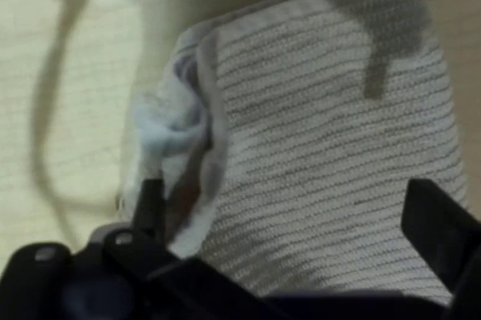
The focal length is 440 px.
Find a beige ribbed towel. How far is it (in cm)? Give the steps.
Location: (296, 117)
Edge pixels: (135, 118), (456, 129)
Span in the image = sqrt((456 - 135)^2 + (129 - 118)^2) = 321 px
True span: about 15.0 cm
Distance from the camera = focal length * true span / span in the image = 440 * 15.0 / 321 = 20.6 cm
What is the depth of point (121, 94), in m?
0.22
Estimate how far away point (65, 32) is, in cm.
21.1
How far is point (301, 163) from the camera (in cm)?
21.0
